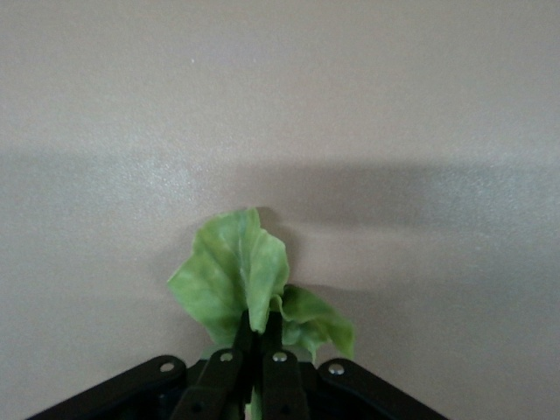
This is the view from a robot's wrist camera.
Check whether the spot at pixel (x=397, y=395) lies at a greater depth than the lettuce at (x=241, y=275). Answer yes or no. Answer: No
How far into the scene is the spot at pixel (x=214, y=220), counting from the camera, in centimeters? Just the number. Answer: 16.0
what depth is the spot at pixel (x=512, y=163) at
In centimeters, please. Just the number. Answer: 16.0
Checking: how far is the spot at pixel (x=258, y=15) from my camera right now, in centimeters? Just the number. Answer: 15.5
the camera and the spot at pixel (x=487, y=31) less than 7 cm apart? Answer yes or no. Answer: No
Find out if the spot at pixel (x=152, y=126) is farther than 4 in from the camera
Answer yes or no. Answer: Yes
